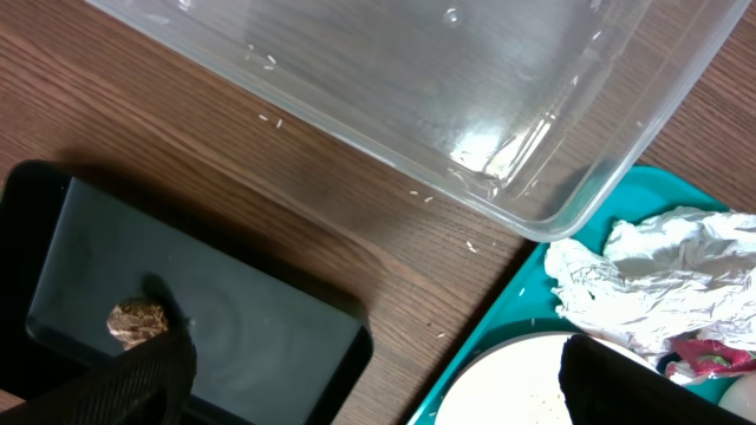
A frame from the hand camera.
- the teal tray at (652, 190) fingertip range: 26.1 cm
